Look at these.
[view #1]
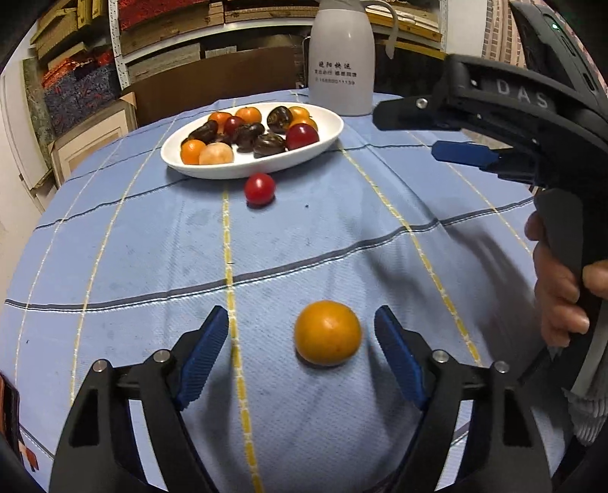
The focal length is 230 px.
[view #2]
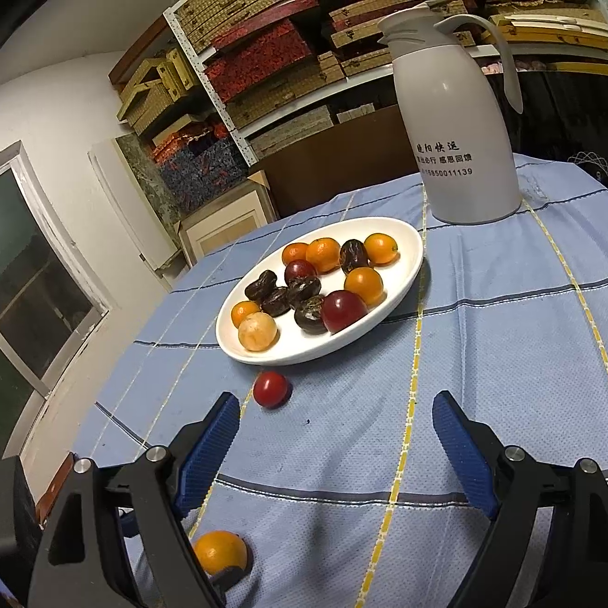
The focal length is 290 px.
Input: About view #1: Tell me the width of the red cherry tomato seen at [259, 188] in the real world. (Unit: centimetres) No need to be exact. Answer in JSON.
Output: {"value_cm": 3}
